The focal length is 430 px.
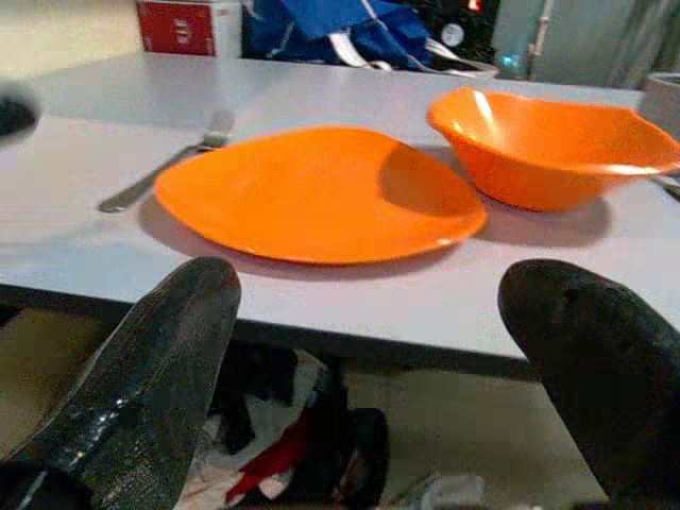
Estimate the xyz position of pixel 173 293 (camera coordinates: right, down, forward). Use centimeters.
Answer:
(-3.0, 0.8, 7.7)

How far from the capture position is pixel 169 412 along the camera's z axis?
0.065 metres

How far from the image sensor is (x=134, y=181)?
323 mm

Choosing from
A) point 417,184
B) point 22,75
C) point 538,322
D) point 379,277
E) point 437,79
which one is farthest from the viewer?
point 437,79

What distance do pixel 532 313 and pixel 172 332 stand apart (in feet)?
0.225

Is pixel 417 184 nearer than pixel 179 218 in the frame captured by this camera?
No

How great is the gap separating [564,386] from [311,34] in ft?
2.899

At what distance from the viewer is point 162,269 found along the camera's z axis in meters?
0.233

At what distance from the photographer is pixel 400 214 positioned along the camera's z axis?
29.8 centimetres

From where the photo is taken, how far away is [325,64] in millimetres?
880

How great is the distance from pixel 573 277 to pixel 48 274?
0.796 feet

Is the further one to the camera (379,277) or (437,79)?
(437,79)

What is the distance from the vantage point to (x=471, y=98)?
1.290 feet

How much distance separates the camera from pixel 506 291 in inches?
3.87

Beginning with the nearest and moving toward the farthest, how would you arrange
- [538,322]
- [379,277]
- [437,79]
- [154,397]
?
1. [154,397]
2. [538,322]
3. [379,277]
4. [437,79]

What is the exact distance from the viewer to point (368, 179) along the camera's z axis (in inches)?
13.63

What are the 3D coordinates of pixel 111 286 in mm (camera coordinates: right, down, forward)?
(-117, 19, 219)

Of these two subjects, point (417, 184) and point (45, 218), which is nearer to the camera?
point (45, 218)

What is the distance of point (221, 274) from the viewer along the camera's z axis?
0.297 feet

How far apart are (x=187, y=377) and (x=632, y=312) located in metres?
0.072

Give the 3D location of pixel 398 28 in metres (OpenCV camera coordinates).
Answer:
(0.123, -0.464, 0.900)

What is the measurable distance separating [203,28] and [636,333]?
0.912m

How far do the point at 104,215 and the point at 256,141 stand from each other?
14.8cm
